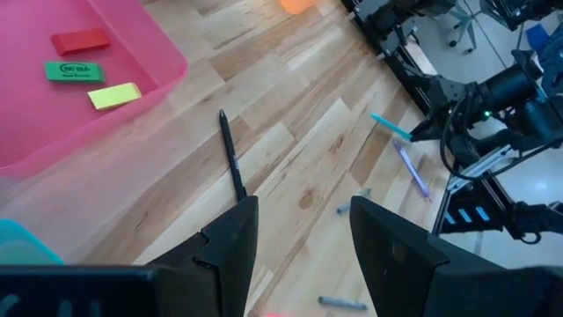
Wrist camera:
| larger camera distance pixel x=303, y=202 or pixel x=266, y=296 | pixel x=303, y=202 |
